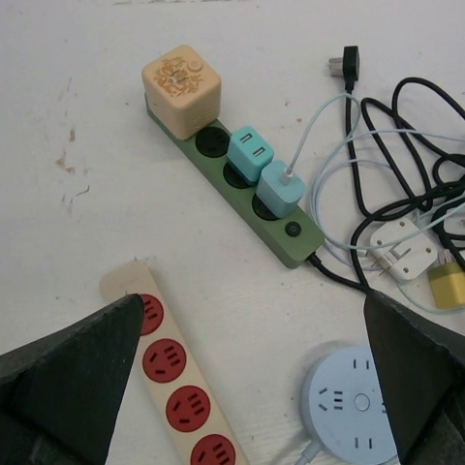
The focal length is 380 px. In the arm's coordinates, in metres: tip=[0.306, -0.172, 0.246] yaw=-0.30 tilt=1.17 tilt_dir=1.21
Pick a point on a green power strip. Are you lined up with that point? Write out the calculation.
Green power strip: pixel (300, 242)
Spot straight below the gripper: (227, 336)
Error right in the image ≈ 0.067 m
Error up in the image ≈ 0.090 m
Image right, in the arm's axes = (cos(yaw), sin(yaw)) = (cos(-0.30), sin(-0.30)) = (0.955, -0.296)
Image up, in the arm's axes = (-sin(yaw), cos(yaw)) = (0.296, 0.955)
Move = error right · image right + error up · image up = 0.067 · (0.955, -0.296) + 0.090 · (0.296, 0.955) = (0.091, 0.066) m
Goal = tip + move = (0.306, -0.172) + (0.091, 0.066) = (0.397, -0.106) m
Distance to move = √(0.091² + 0.066²) = 0.112 m
Lined up (within 0.02 m)? 0.112 ≥ 0.02, so no
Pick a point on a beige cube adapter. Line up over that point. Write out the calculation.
Beige cube adapter: pixel (182, 89)
Spot straight below the gripper: (227, 336)
Error right in the image ≈ -0.053 m
Error up in the image ≈ 0.209 m
Image right, in the arm's axes = (cos(yaw), sin(yaw)) = (cos(-0.30), sin(-0.30)) = (0.955, -0.296)
Image up, in the arm's axes = (-sin(yaw), cos(yaw)) = (0.296, 0.955)
Move = error right · image right + error up · image up = -0.053 · (0.955, -0.296) + 0.209 · (0.296, 0.955) = (0.011, 0.215) m
Goal = tip + move = (0.306, -0.172) + (0.011, 0.215) = (0.317, 0.043) m
Distance to move = √(0.011² + 0.215²) = 0.215 m
Lined up already (within 0.02 m)? 0.215 ≥ 0.02, so no
